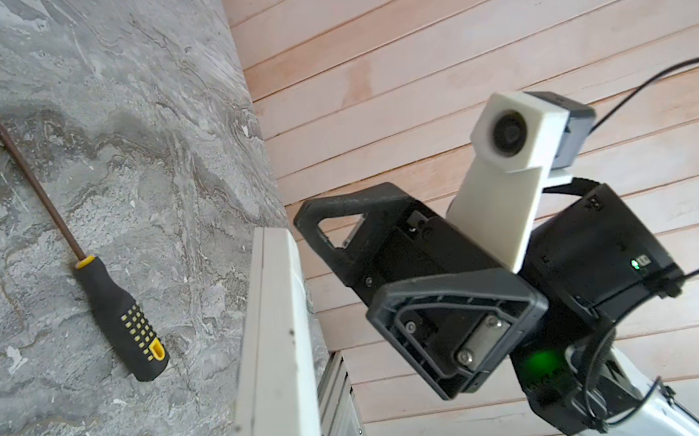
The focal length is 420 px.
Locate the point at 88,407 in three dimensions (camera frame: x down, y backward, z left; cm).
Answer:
(11.5, -24.6, 17.0)

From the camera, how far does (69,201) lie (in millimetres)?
272

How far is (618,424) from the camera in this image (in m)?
0.35

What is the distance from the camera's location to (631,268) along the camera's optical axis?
0.27 meters

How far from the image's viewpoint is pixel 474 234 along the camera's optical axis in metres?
0.25

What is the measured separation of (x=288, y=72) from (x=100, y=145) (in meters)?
0.47

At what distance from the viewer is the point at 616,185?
28.31 inches

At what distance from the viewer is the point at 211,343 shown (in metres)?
0.40

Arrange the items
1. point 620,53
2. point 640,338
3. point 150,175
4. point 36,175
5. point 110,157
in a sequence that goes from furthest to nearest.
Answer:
point 640,338, point 620,53, point 150,175, point 110,157, point 36,175

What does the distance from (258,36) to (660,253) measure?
64.6cm

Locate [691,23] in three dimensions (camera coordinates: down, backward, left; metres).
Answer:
(-0.247, -0.677, -0.454)

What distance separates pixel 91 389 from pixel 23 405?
0.159ft

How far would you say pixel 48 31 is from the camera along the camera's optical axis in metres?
0.29

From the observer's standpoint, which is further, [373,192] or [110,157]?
[110,157]

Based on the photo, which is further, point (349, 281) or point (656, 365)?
point (656, 365)

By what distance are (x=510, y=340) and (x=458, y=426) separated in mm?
673

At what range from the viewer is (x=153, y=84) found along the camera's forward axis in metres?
0.41

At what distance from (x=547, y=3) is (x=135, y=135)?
2.027 feet

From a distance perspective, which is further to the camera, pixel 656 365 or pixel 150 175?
pixel 656 365

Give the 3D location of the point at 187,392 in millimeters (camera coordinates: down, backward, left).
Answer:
(142, -345, 142)

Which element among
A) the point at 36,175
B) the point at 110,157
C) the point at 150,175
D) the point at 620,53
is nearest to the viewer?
the point at 36,175

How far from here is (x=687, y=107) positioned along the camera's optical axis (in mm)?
695

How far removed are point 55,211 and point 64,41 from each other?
14.3 cm
